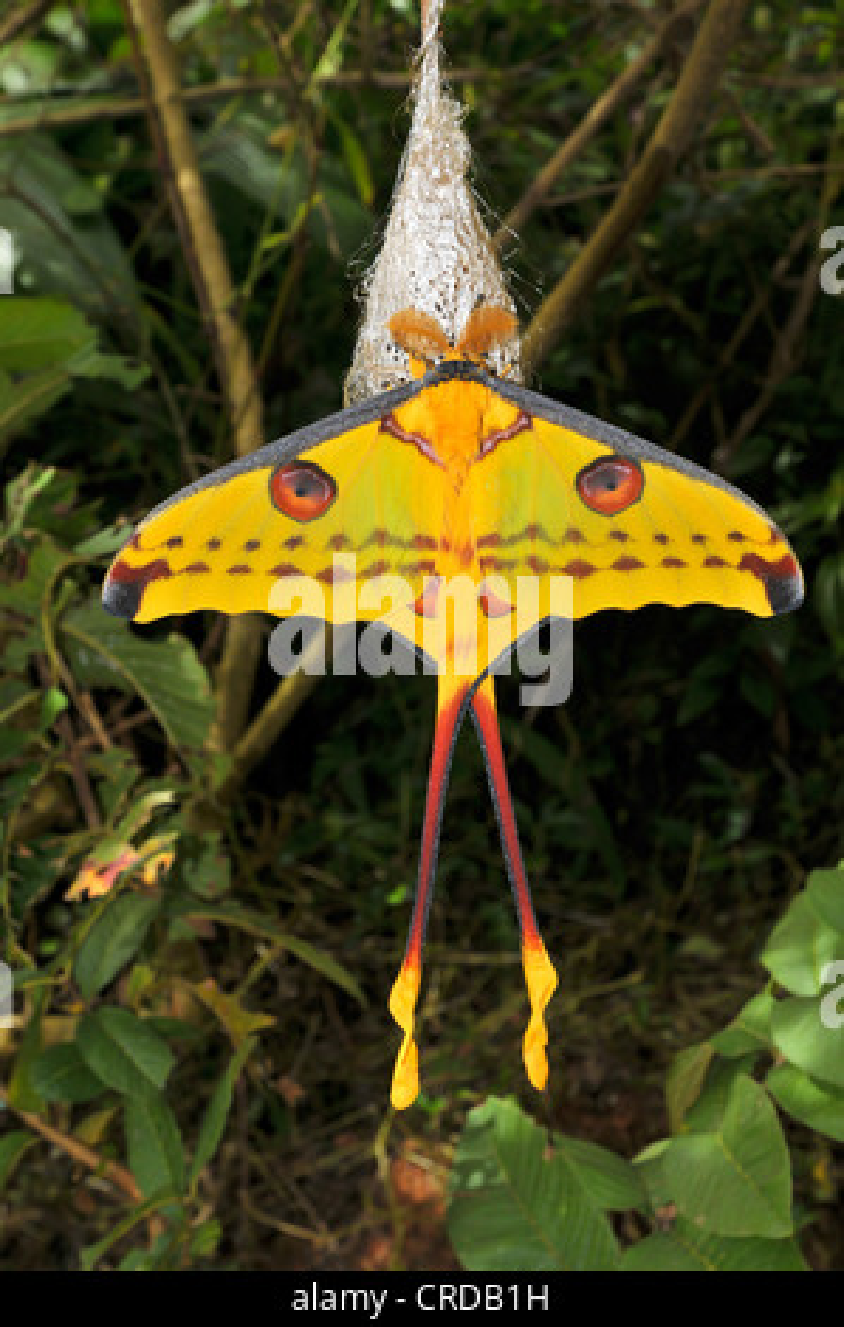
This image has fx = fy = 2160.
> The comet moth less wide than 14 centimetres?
no
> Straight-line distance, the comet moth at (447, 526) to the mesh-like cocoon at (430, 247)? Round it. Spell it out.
ten centimetres
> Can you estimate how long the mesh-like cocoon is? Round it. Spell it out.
nine centimetres
